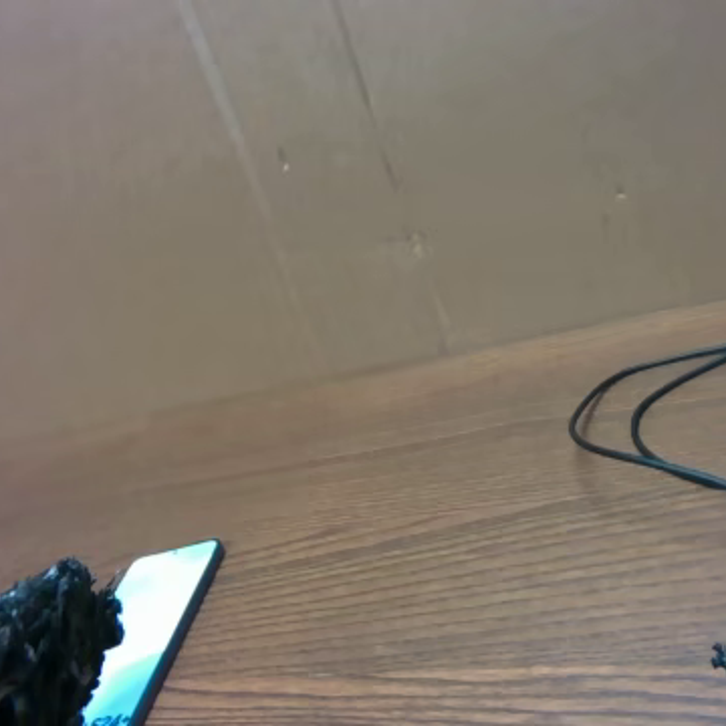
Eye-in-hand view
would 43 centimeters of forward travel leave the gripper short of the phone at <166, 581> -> no
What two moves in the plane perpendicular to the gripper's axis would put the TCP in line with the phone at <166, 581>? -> left: 0.184 meters; down: 0.252 meters
